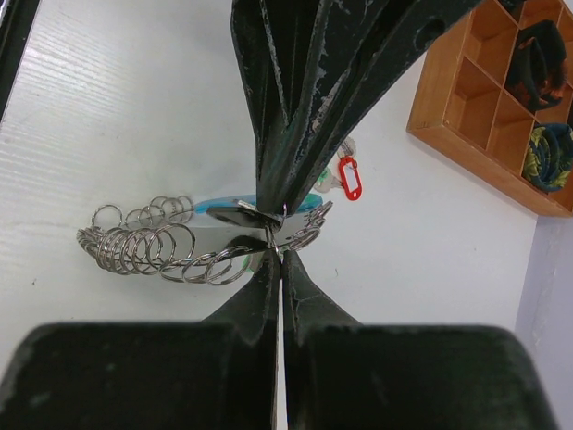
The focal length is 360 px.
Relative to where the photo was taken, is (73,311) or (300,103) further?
(73,311)

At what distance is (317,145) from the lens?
0.119 m

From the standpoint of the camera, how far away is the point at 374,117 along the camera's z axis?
1.296ft

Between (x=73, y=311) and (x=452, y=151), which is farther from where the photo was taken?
(x=452, y=151)

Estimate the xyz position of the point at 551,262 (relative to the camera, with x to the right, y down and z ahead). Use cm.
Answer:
(43.0, 7.7, 58.0)

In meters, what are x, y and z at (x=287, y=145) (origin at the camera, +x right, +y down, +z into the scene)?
(0.000, -0.023, 0.121)

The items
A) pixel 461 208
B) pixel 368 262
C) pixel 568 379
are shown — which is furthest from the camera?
pixel 568 379

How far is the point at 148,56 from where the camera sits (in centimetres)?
27.6

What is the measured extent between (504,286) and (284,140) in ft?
1.854

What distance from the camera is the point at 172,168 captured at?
0.291m

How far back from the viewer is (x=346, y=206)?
383mm

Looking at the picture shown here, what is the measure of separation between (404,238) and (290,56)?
0.352m

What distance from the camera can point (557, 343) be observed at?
548 mm

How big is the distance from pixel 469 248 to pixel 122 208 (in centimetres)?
44.5

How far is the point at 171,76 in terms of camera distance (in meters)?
0.286

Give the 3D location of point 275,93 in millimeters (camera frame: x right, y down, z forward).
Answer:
(-4, -45, 132)

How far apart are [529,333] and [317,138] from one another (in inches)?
25.18

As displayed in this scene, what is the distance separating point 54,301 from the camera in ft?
0.842

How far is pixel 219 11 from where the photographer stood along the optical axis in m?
0.301

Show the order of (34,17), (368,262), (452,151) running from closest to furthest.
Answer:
(34,17), (368,262), (452,151)

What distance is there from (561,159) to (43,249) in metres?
0.615

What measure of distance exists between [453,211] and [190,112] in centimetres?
35.7

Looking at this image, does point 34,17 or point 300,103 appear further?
point 34,17
